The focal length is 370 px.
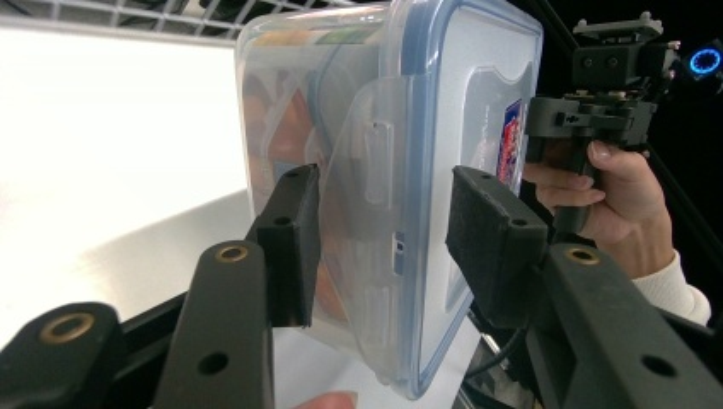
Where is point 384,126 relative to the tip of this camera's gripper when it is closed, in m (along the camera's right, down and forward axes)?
(0.002, -0.019, 0.003)

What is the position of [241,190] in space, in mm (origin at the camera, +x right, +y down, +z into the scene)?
(-142, -18, 437)

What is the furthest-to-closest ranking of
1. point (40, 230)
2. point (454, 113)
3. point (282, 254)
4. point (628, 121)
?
point (40, 230), point (628, 121), point (454, 113), point (282, 254)

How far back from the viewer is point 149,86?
0.414 metres

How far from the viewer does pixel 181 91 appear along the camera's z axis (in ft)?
1.440

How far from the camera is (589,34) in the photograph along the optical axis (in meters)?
0.300

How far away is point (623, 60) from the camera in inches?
10.71

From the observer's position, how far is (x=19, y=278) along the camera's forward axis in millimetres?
263

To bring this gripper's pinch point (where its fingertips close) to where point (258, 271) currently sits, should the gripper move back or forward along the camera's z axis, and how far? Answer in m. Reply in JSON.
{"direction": "back", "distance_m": 0.037}

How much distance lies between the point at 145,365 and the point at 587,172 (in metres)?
0.305

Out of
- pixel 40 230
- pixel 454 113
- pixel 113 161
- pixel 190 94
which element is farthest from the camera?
pixel 190 94

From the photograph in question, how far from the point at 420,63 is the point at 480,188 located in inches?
1.46

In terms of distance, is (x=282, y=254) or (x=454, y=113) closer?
(x=282, y=254)

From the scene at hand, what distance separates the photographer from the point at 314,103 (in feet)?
0.442

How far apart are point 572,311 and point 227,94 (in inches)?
19.83

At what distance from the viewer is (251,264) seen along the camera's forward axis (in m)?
0.073

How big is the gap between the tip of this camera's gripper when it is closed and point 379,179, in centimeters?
1.2

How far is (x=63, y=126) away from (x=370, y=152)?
0.356 m

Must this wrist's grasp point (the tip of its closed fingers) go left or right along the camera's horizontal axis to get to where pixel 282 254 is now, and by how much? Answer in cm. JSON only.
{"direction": "left", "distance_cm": 2.2}

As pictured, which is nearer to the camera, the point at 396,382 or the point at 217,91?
the point at 396,382

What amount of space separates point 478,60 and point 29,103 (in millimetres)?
384

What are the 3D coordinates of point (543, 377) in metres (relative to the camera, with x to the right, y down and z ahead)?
(0.037, 0.035, 0.075)

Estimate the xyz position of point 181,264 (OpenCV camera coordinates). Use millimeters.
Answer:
(-169, 56, 346)

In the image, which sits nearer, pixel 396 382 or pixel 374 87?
pixel 374 87

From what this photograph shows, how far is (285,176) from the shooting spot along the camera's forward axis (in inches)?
4.35

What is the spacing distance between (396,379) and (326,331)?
36 millimetres

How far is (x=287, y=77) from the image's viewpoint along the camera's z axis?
0.462ft
